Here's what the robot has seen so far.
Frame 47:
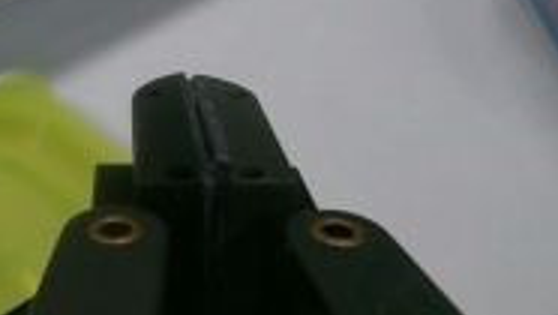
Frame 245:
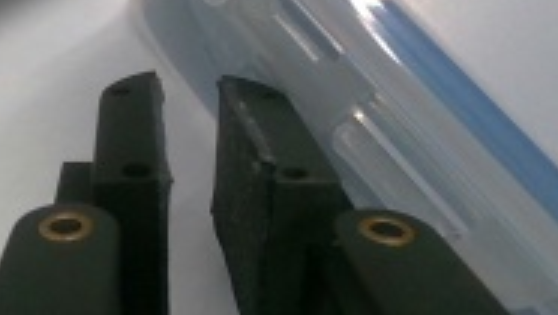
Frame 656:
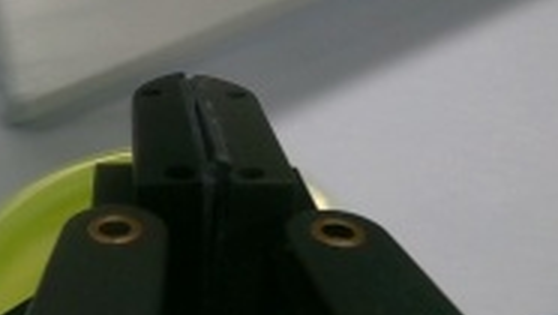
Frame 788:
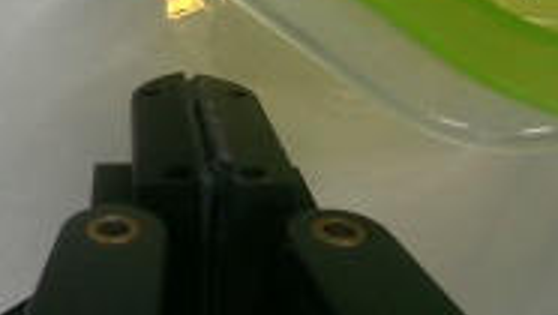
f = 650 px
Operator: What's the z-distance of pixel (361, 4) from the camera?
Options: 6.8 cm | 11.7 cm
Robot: 11.7 cm
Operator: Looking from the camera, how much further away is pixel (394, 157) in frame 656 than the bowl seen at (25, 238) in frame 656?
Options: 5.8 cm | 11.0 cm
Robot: 11.0 cm
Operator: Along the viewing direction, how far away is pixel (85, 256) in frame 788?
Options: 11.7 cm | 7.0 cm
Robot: 7.0 cm
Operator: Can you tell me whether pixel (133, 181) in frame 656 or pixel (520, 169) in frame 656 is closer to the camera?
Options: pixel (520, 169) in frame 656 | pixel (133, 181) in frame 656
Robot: pixel (133, 181) in frame 656
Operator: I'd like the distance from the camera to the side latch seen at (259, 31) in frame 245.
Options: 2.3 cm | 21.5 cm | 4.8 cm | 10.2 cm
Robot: 10.2 cm
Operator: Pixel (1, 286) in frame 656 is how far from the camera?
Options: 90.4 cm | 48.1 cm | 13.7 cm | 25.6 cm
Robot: 13.7 cm
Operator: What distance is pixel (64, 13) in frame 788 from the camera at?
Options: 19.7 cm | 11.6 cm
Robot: 11.6 cm
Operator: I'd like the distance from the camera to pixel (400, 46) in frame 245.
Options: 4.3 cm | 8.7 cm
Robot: 8.7 cm
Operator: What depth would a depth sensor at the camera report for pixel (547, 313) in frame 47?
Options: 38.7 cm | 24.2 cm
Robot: 24.2 cm
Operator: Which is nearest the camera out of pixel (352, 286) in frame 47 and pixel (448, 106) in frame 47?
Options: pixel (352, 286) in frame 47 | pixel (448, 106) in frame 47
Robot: pixel (352, 286) in frame 47
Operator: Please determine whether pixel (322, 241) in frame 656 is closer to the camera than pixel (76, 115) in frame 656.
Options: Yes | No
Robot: Yes
